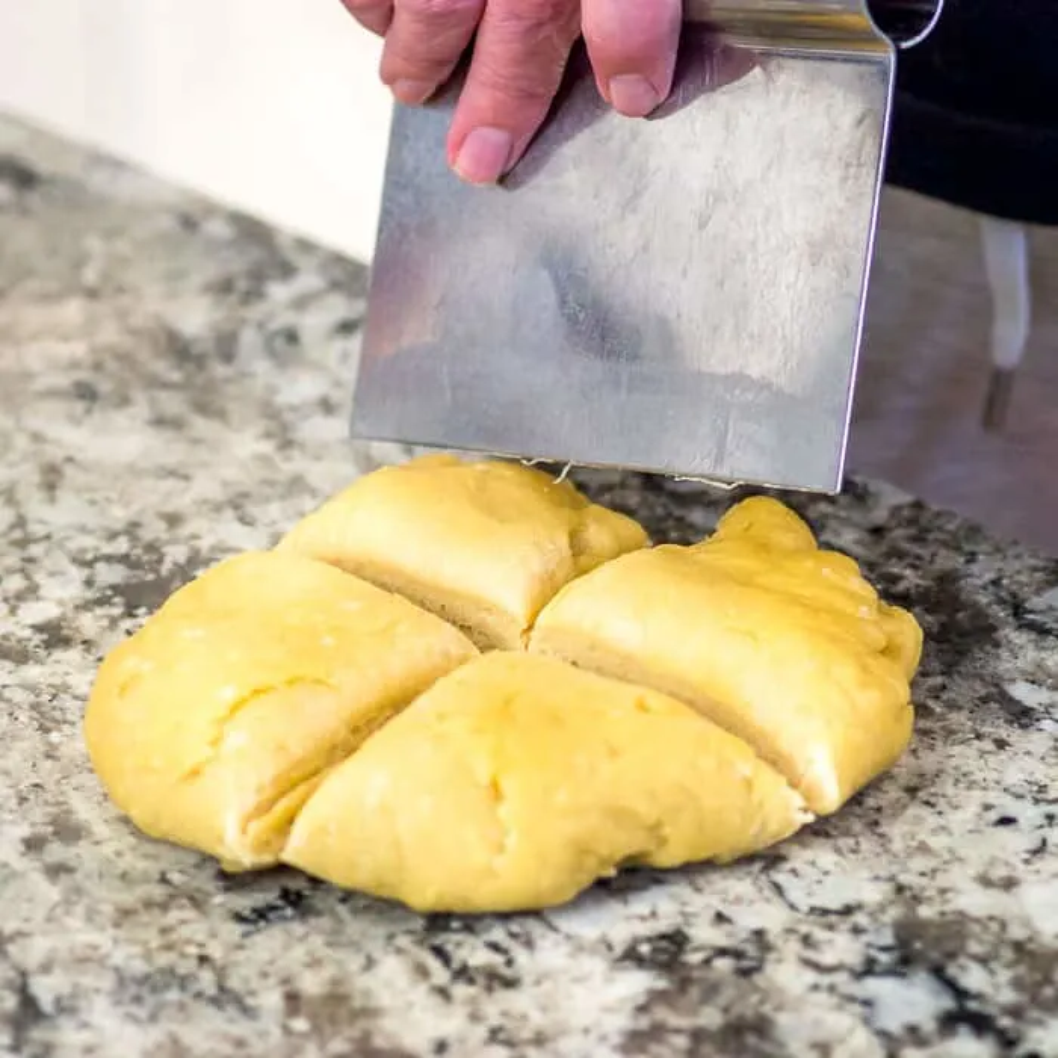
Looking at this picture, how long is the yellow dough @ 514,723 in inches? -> about 7.9 inches
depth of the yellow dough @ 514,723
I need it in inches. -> about 20.9 inches
